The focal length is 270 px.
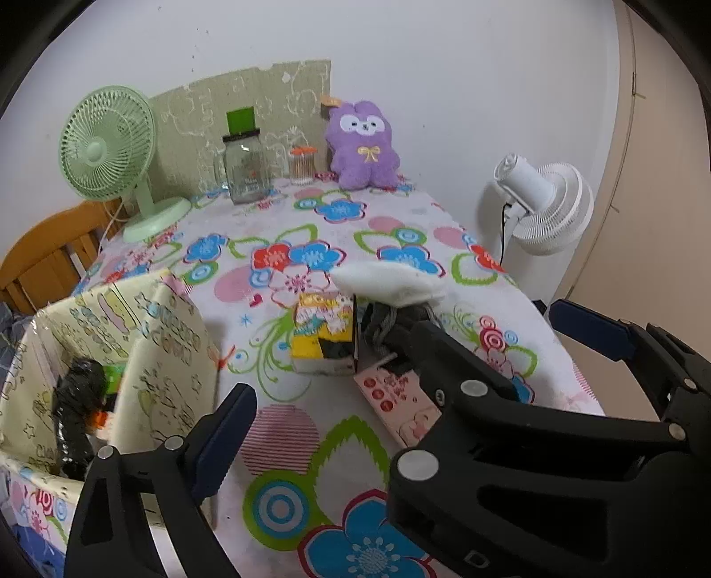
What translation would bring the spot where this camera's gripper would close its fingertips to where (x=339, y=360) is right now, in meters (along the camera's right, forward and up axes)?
(-0.013, 0.068, -0.001)

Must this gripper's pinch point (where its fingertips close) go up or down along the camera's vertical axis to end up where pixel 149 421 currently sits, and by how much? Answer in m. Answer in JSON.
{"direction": "down", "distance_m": 0.017}

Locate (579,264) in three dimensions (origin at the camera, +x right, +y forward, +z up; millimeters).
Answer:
(990, 916, 207)

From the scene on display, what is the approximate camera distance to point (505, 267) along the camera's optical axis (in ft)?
3.25

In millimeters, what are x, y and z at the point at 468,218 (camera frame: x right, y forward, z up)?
(347, 776, 289)

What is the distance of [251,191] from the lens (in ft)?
1.48

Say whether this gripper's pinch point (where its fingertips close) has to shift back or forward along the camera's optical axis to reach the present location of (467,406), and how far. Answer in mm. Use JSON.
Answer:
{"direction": "back", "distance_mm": 74}

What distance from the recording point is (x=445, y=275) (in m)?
0.30

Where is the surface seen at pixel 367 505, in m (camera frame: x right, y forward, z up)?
(0.006, 0.141, -0.123)

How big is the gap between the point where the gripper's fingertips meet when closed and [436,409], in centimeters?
8.0

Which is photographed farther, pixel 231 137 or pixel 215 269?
pixel 231 137

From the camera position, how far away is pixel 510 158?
1.723ft

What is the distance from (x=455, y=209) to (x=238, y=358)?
74.0 centimetres

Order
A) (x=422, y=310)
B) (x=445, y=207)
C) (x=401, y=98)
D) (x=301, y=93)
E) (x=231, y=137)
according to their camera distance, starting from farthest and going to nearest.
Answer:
(x=445, y=207), (x=401, y=98), (x=301, y=93), (x=231, y=137), (x=422, y=310)

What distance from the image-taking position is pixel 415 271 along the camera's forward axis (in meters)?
0.25

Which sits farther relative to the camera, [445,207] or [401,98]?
[445,207]

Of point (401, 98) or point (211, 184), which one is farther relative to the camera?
point (211, 184)

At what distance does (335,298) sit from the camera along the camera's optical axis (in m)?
0.24

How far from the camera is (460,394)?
0.06 meters

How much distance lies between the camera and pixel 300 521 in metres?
0.13

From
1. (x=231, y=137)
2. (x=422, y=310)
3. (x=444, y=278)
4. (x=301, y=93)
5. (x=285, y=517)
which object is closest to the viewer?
(x=285, y=517)

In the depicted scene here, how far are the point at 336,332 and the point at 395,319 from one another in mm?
47

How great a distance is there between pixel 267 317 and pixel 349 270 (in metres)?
0.10

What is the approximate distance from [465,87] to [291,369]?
29.40 inches

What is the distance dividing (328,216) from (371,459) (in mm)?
354

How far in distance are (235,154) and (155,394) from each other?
1.468ft

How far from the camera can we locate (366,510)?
0.14 meters
